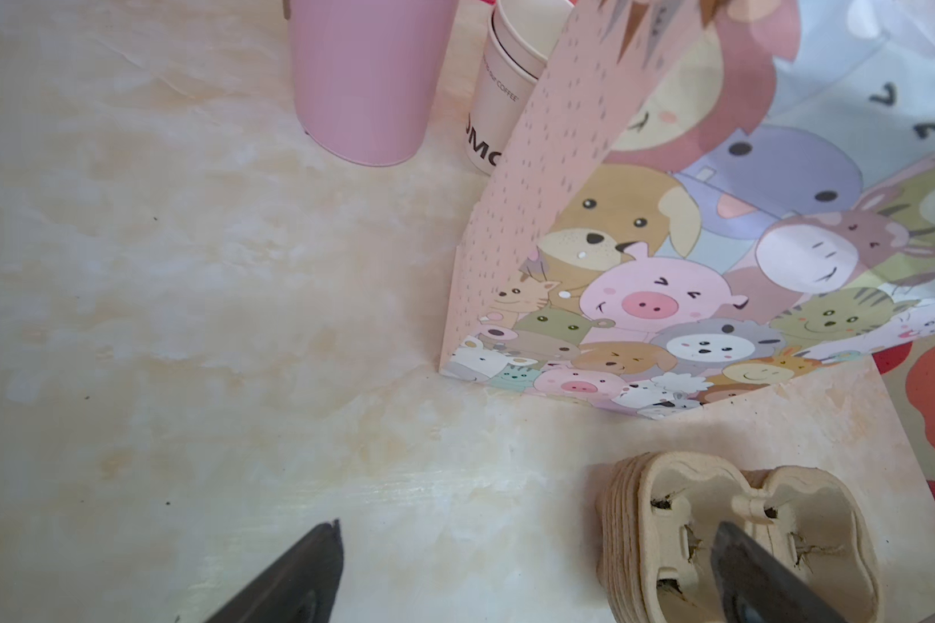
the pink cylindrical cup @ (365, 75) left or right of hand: left
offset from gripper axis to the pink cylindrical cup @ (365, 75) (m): left: 0.10; up: 0.11
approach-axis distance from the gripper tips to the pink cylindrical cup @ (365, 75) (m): 0.24
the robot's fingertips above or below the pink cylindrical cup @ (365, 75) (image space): below
